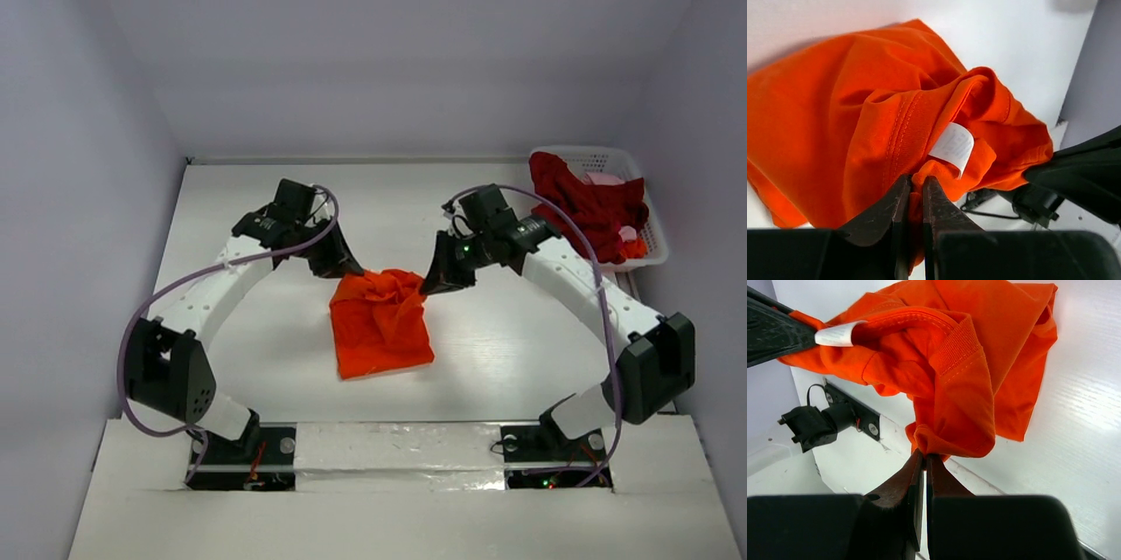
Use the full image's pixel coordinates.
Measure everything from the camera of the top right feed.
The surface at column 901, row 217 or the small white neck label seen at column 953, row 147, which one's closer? The surface at column 901, row 217.
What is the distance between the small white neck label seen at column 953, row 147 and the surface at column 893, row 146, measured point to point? 3.4cm.
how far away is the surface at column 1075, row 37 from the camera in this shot 60.4cm.
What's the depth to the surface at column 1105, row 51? 65.1cm.
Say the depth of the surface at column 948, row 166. 15.9cm.
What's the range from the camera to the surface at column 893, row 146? 16.1cm.
